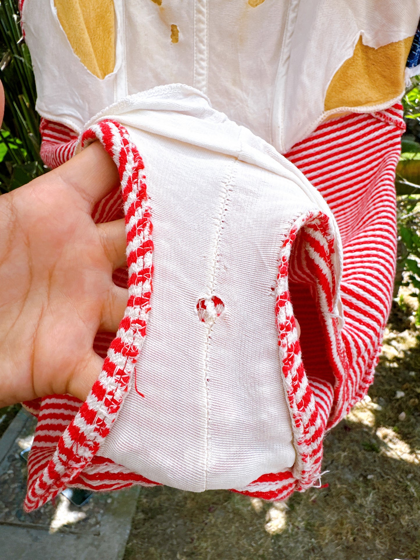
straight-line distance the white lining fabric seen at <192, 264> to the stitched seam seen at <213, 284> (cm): 1.1
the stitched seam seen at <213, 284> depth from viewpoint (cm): 25.0
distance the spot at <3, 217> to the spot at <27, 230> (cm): 1.0
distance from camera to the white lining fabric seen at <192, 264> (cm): 25.2
